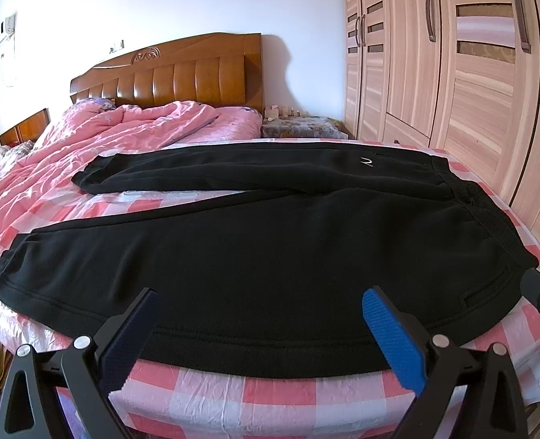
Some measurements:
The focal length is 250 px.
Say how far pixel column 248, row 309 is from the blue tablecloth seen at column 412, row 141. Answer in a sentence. The camera can't see the blue tablecloth from here.
